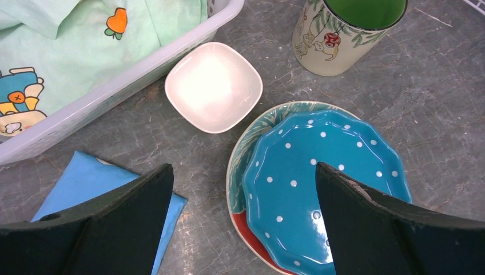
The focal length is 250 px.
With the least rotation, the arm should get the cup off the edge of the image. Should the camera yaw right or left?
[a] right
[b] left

b

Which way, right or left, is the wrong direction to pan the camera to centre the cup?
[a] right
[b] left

b

